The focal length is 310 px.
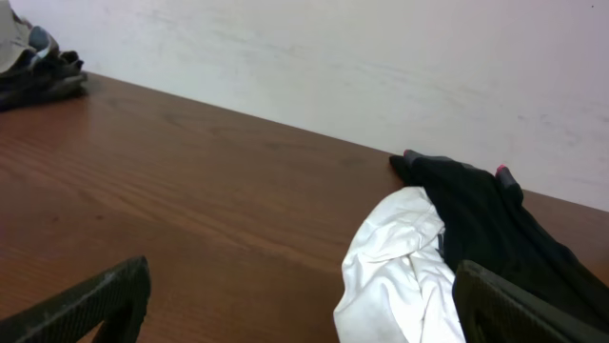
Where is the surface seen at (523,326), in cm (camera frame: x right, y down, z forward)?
(4.7, 3.3, 6.5)

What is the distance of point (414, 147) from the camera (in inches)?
23.78

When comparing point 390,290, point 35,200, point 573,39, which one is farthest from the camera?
point 573,39

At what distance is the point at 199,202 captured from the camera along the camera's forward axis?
1.231 feet

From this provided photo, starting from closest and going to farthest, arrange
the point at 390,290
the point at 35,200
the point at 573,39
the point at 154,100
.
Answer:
the point at 390,290
the point at 35,200
the point at 573,39
the point at 154,100

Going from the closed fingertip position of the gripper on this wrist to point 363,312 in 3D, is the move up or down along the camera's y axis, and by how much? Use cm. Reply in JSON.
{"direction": "down", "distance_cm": 8.8}

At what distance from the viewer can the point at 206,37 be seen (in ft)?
1.913

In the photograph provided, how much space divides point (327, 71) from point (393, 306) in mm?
425

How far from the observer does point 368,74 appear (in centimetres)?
55.7

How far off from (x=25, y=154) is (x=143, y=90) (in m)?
0.292

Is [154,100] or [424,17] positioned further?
[154,100]

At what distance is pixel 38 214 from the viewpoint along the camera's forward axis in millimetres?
309

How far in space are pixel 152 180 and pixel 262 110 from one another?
0.295 m

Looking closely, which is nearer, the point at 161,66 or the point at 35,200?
the point at 35,200

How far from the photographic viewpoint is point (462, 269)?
90 millimetres

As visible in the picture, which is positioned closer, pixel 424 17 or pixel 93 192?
pixel 93 192

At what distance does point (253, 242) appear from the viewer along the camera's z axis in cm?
33.8

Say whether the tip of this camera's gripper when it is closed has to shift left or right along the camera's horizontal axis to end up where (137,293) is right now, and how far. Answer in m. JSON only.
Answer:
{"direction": "left", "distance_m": 0.046}

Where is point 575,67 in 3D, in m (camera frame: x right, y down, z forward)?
(0.436, -0.164, 0.488)

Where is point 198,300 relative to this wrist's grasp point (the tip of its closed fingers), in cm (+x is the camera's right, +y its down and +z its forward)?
(-8.9, 7.8, 17.1)

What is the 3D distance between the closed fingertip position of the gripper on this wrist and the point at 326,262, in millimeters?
249

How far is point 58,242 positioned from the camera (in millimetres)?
286

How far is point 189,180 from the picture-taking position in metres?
0.408

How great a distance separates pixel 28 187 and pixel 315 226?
1.072 feet

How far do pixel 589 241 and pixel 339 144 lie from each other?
429 mm

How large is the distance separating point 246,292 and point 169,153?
0.261 m

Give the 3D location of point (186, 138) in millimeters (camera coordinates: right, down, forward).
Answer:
(-187, -51, 502)
